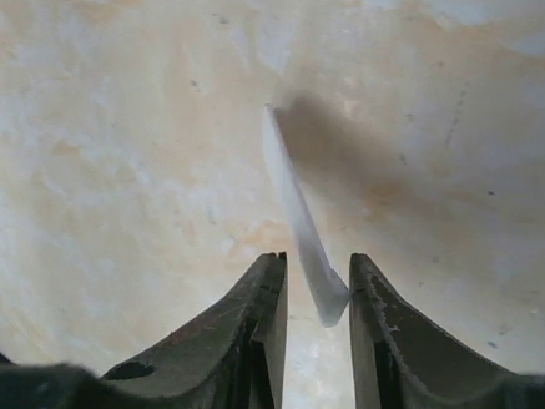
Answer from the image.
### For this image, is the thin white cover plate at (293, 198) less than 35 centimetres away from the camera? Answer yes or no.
yes

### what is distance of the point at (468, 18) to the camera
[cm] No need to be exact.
12

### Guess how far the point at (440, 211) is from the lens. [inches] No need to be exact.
6

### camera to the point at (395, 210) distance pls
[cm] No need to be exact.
15

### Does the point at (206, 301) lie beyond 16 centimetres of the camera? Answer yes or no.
yes

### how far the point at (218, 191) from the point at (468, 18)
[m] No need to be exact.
0.11

